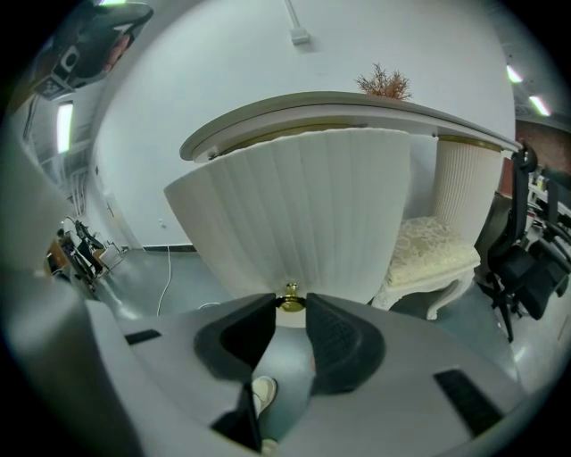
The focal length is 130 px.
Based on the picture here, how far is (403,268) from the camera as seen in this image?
25.8 cm

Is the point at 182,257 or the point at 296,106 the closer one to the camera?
the point at 296,106

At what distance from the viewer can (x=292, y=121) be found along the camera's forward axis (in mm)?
144

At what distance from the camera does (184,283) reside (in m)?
0.940

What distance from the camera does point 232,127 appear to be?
13.9 centimetres

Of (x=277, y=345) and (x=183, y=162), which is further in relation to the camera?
(x=183, y=162)

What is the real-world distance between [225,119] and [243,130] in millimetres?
27

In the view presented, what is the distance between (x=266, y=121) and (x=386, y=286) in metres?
0.393

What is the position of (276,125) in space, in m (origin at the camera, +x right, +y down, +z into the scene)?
(-0.018, -0.130, 0.147)

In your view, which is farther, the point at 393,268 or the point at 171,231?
the point at 171,231

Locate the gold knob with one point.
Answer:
(291, 294)

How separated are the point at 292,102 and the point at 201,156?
0.609ft

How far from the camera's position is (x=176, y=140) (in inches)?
27.69

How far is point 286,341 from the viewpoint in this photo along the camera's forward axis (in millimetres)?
558

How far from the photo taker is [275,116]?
132mm

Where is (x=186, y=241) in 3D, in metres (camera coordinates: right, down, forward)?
(-1.102, 0.151, 1.228)

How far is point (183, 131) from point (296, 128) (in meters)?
1.041

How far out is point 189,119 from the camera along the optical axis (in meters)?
0.624
